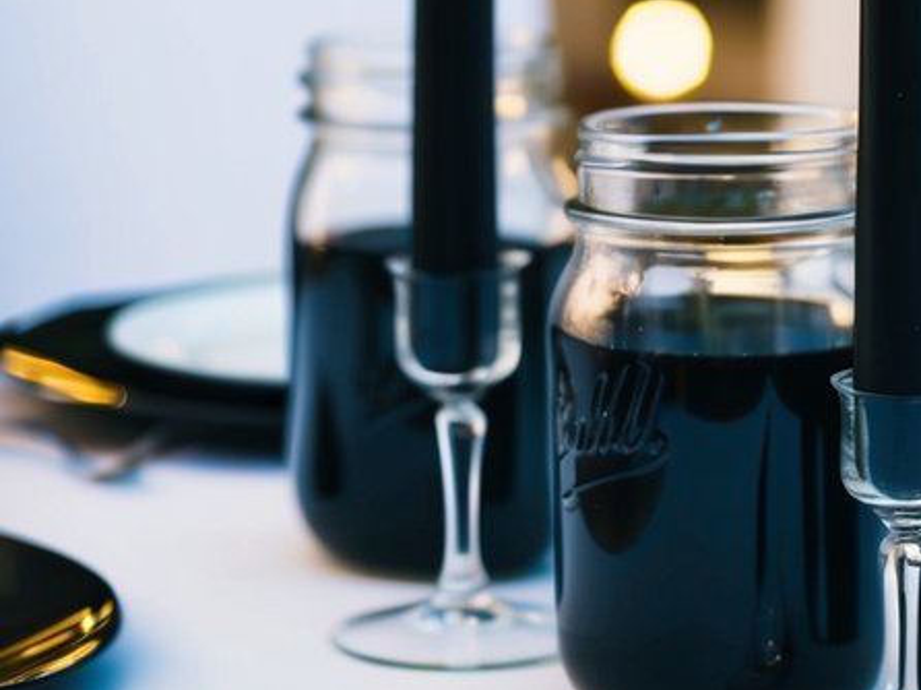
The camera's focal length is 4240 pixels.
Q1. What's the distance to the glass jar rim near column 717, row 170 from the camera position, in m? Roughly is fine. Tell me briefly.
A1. Around 1.0 meters.

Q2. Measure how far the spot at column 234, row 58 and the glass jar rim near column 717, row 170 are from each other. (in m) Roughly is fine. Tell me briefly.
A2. approx 0.9 meters

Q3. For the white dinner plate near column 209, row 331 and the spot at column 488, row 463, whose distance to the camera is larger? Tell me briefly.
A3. I think the white dinner plate near column 209, row 331.

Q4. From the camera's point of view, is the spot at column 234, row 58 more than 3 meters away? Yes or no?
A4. no

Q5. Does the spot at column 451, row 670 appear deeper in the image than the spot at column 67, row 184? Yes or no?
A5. no

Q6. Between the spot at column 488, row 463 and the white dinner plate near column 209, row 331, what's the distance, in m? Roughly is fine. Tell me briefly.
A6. Best guess: 0.3 meters.

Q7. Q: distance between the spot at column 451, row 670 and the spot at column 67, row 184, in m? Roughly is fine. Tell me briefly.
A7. About 0.8 meters apart.

